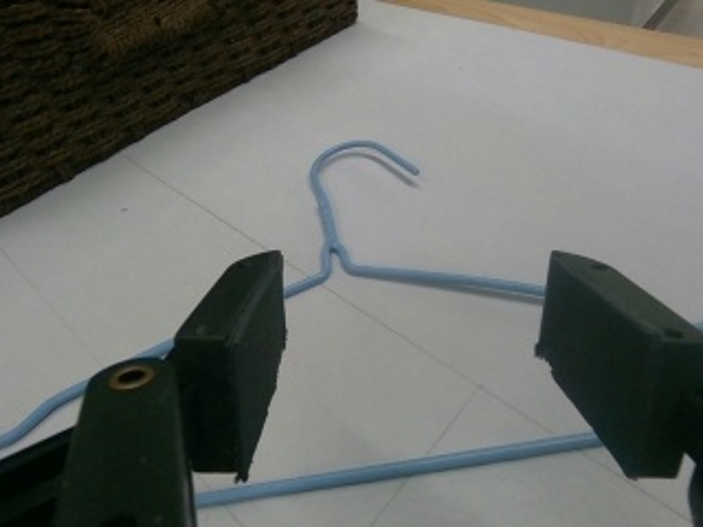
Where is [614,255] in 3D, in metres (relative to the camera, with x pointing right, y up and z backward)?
(0.124, 0.004, -0.220)

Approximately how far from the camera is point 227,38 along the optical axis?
35.4cm

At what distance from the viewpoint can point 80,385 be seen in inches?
8.12

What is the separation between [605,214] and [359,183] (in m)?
0.13

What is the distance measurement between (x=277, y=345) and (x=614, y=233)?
0.20 meters

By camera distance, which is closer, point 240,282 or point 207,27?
point 240,282

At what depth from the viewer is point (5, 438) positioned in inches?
7.59

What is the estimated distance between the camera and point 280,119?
0.34 meters

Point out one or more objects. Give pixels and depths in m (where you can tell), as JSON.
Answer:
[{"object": "basket", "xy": [71, 75], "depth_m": 0.290}, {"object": "hanger", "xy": [330, 236]}]

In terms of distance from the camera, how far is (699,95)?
0.979 ft

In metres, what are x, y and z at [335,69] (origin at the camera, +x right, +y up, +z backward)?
(-0.013, 0.155, -0.379)

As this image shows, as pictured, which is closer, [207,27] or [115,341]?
[115,341]

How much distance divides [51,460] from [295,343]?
145 millimetres

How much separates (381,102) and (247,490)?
0.26 meters

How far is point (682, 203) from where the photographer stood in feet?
0.78

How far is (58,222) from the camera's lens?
0.939 ft

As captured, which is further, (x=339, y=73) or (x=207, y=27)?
(x=339, y=73)

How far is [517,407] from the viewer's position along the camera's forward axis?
6.95 inches
